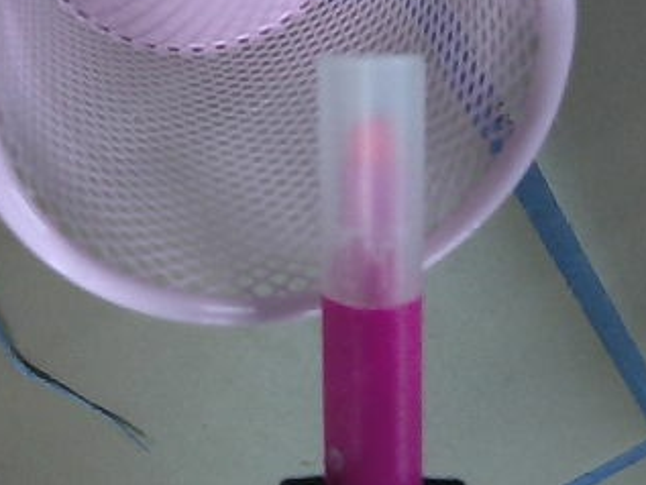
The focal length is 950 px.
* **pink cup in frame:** YES.
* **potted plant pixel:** No potted plant in view.
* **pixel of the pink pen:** (375,357)
